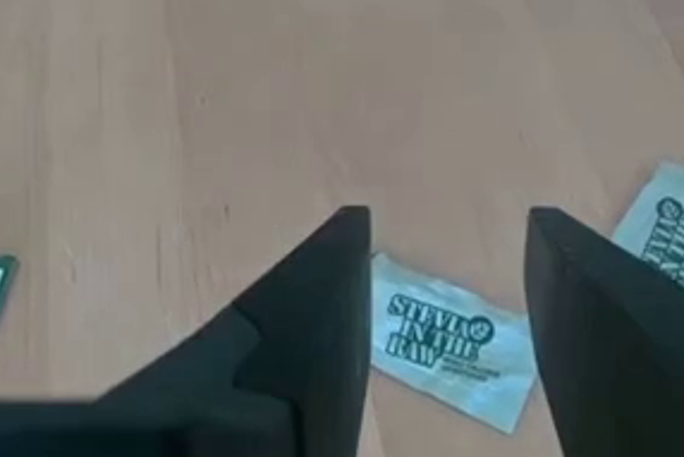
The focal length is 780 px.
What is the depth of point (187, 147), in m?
0.277
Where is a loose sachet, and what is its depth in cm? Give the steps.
Location: (455, 340)
Endpoints: (421, 392), (467, 292)
Apparent size = sqrt((467 - 421)^2 + (392 - 292)^2) = 110 px
Real size ≈ 3.4 cm
Depth = focal length * real size / apparent size = 780 * 3.4 / 110 = 24.1 cm
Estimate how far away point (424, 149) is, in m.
0.275
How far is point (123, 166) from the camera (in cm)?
27.4
